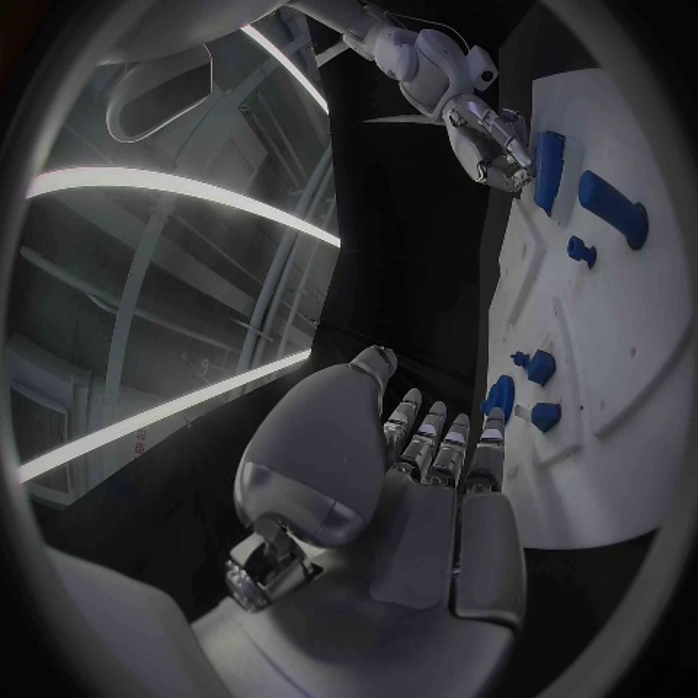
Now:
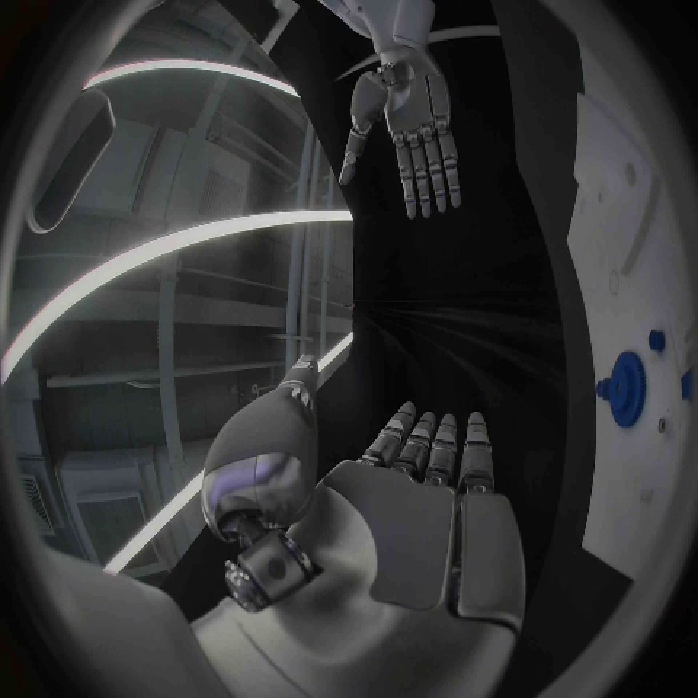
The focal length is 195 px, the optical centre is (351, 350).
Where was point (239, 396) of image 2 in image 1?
[187, 364]
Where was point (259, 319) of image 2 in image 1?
[228, 298]
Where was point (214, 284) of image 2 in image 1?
[198, 244]
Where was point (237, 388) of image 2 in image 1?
[187, 356]
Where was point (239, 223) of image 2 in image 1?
[242, 200]
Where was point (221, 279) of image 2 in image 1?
[206, 244]
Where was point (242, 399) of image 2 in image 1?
[190, 367]
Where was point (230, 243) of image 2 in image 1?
[225, 214]
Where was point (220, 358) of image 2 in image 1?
[181, 318]
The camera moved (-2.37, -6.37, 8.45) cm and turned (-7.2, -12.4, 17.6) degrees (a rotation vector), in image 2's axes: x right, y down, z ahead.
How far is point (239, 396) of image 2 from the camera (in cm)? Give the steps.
Same point in image 1: (187, 364)
Lens distortion: too large to triangulate
Depth by eye ≈ 216.8 cm
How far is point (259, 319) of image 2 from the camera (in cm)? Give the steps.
Same point in image 1: (228, 298)
Lens distortion: too large to triangulate
Depth by eye ≈ 215.6 cm
